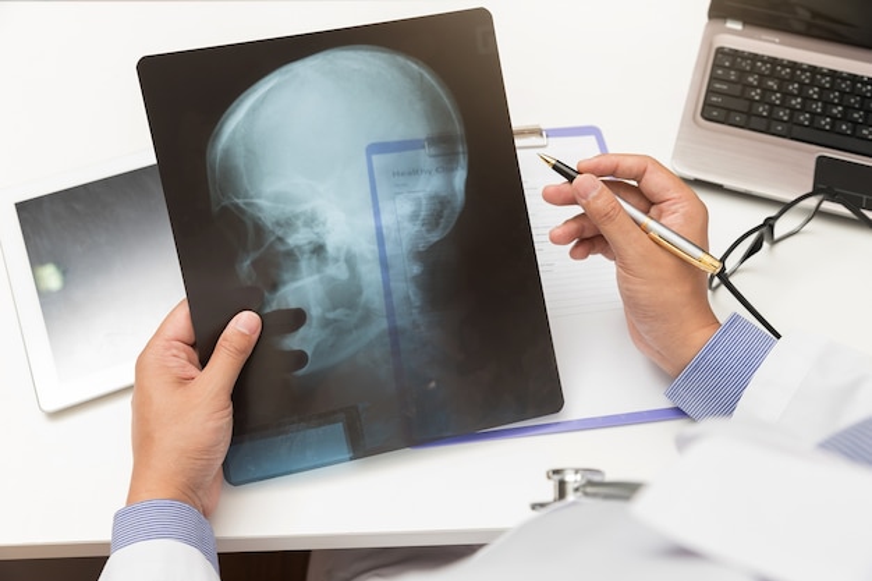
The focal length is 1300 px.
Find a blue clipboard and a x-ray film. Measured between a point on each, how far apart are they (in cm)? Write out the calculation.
Blue clipboard: at (564, 304), depth ≈ 103.2 cm
X-ray film: at (357, 236), depth ≈ 95.9 cm
Difference in the image plane ≈ 16.9 cm
Depth difference = 103.2 - 95.9 = 7.3 cm
Straight-line distance = sqrt(difference in the image plane^2 + depth difference^2) = sqrt(16.9^2 + 7.3^2) = 18.4 cm
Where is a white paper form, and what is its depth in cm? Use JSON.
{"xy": [584, 312], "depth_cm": 102.9}
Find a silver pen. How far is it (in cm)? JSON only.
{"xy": [652, 227], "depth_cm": 97.9}
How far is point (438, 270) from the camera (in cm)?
97.0
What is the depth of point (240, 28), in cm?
116.7
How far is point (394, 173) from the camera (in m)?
0.967
